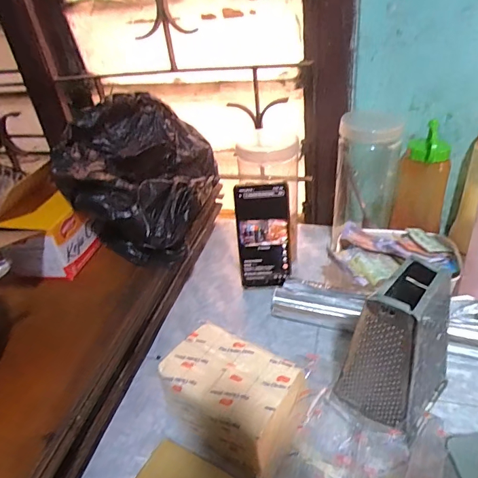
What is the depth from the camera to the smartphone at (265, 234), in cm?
57.0
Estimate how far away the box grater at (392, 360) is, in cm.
39.5
